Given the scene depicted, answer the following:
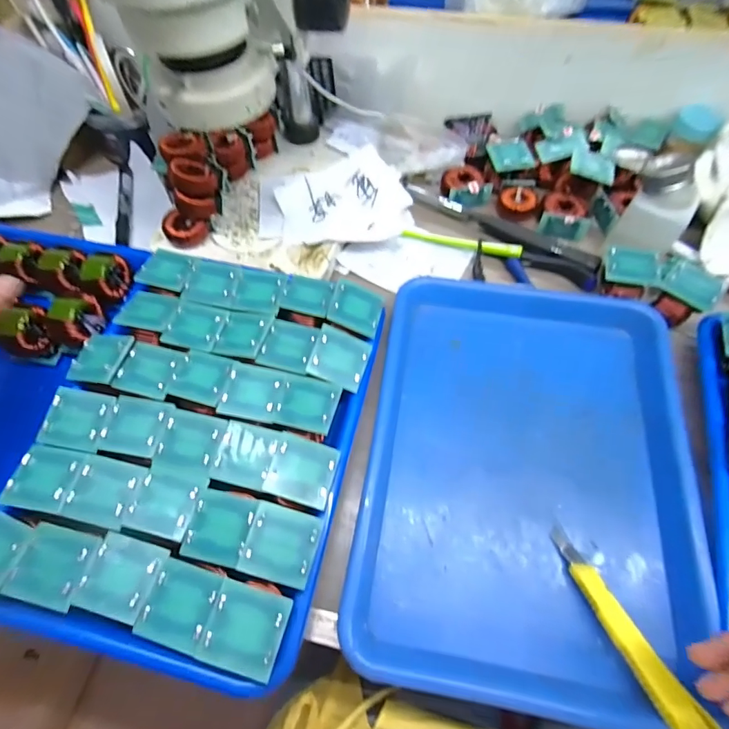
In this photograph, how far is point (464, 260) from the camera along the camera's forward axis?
464 millimetres

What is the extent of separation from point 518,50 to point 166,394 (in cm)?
55.1

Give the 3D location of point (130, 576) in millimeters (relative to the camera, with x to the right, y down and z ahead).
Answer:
(-153, 139, 275)

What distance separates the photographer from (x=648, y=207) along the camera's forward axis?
0.404m

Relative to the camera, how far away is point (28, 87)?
18.02 inches

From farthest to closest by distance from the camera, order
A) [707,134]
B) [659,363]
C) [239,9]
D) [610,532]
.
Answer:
[707,134]
[659,363]
[610,532]
[239,9]

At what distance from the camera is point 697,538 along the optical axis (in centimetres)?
29.7

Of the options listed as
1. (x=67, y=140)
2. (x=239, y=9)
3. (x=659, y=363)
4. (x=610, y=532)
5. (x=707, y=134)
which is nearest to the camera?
(x=239, y=9)

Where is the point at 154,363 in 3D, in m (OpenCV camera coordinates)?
(-0.177, -0.001, 0.356)

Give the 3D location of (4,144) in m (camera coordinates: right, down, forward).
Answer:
(-0.405, -0.248, 0.473)

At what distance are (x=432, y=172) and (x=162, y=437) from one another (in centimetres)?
43.3

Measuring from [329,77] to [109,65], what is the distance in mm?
249

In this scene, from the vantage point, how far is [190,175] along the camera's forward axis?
41.5cm

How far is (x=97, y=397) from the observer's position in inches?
13.36

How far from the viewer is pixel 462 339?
1.346ft

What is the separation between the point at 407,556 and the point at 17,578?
0.865 ft

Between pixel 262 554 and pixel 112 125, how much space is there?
52.7 centimetres

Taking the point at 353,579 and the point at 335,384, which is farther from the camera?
the point at 335,384

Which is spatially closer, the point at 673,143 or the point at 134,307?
the point at 134,307

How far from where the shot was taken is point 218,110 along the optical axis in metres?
0.317

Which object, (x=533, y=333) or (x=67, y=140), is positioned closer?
(x=533, y=333)

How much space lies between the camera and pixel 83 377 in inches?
13.90

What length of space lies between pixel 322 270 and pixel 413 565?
0.285m
